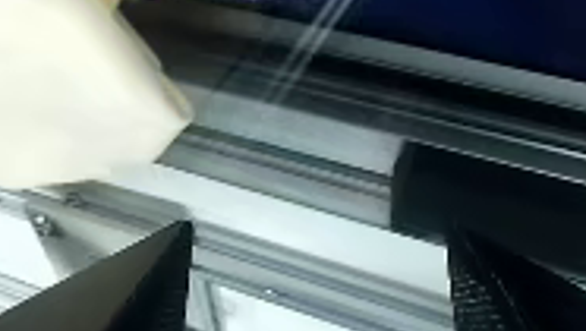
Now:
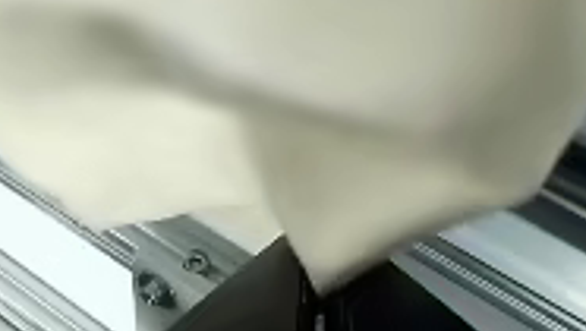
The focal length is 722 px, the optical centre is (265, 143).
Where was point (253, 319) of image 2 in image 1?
on the gripper
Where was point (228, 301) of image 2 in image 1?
on the gripper
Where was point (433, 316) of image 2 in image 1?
on the gripper
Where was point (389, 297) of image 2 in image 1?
on the gripper
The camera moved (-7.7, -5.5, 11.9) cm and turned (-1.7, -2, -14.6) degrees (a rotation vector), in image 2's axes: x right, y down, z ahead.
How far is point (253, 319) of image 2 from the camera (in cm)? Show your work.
In image 1: it moves with the camera, so can't triangulate
Depth by eye: about 11.7 cm
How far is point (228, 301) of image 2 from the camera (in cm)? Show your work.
In image 1: it moves with the camera, so can't triangulate
Depth by eye: about 12.7 cm
